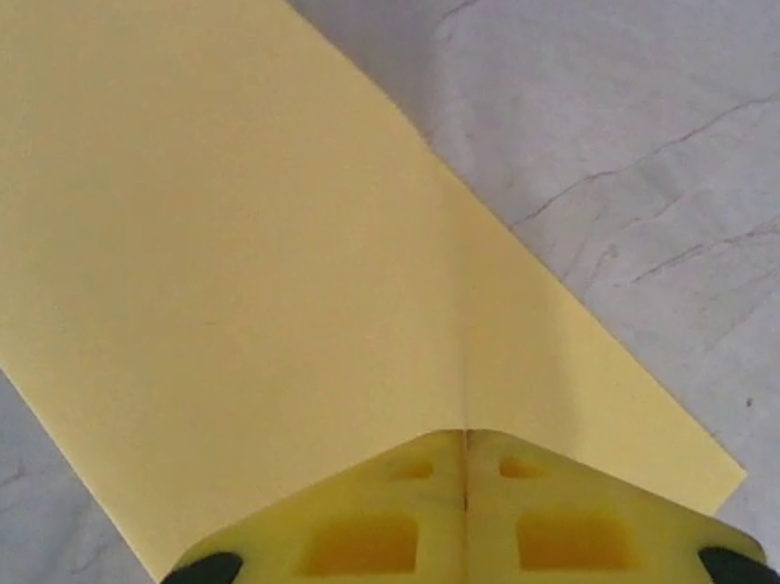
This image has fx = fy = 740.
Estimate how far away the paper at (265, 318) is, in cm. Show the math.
True span ≈ 9.5 cm
Endpoints: (90, 485), (435, 158)
Apparent span = √((435 − 90)² + (485 − 158)²) = 475 px
Depth = focal length × true span ÷ apparent span = 740 × 9.5 ÷ 475 = 14.8 cm
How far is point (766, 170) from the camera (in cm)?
16.2
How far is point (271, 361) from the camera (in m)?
0.149
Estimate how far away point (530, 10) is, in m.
0.173
